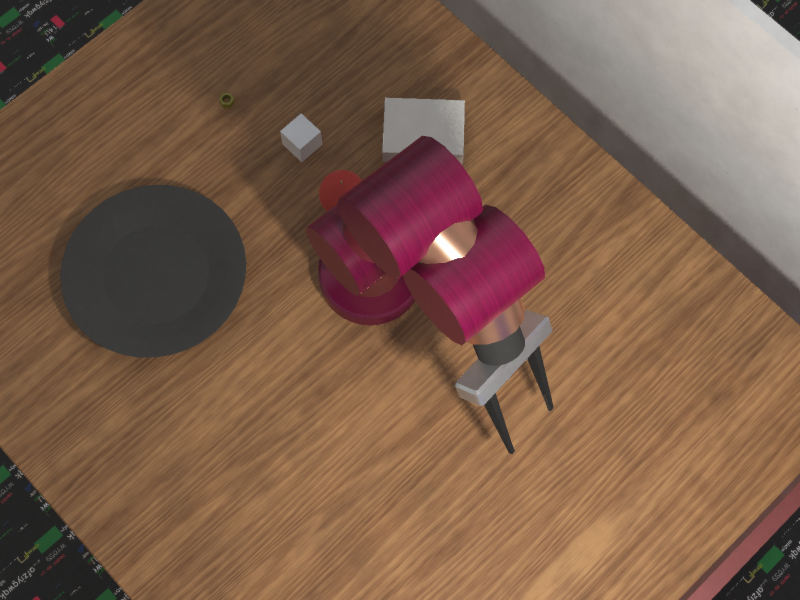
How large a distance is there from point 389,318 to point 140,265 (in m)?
0.361

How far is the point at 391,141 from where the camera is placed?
181.0 centimetres

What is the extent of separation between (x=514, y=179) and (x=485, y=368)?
43.2 centimetres

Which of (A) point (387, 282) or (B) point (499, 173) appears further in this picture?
(B) point (499, 173)

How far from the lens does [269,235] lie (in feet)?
5.886

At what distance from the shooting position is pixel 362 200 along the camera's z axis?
134.3 cm

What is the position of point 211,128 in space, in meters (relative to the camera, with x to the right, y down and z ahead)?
(-0.277, -0.252, 1.852)

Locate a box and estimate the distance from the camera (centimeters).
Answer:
[423,121], 182.1 centimeters

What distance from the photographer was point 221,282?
5.769 feet

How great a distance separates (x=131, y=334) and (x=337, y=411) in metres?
0.304

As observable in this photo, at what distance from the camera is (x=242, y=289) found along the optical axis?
1742mm

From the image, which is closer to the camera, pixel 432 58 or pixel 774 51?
pixel 774 51

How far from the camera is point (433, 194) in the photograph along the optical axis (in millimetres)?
1345

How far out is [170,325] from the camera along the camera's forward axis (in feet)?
5.713

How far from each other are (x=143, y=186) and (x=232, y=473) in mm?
434

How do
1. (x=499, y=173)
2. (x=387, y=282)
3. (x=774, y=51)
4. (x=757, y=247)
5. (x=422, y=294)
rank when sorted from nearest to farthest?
(x=422, y=294) → (x=774, y=51) → (x=387, y=282) → (x=499, y=173) → (x=757, y=247)

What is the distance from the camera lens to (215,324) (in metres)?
1.727

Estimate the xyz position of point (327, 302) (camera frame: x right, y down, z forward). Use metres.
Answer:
(-0.101, 0.003, 1.750)
